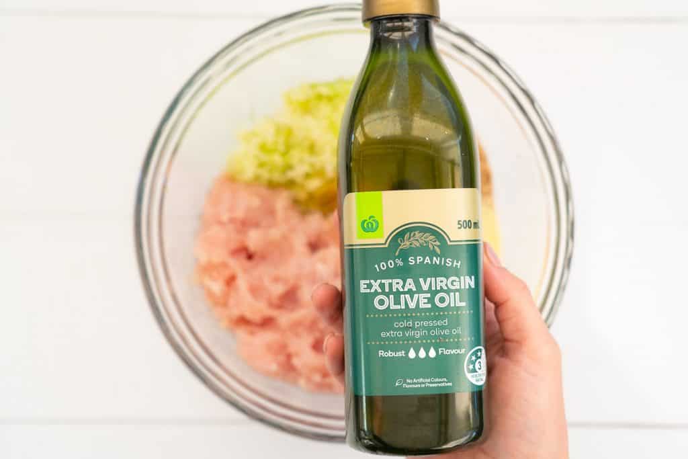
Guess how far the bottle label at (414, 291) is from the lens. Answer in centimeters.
48 cm
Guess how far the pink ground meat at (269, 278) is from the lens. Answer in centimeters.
59 cm
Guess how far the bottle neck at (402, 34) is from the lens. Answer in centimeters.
50 cm
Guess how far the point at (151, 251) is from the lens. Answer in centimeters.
61 cm
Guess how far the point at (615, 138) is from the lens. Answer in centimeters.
62 cm
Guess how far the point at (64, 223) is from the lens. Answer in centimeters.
62 cm
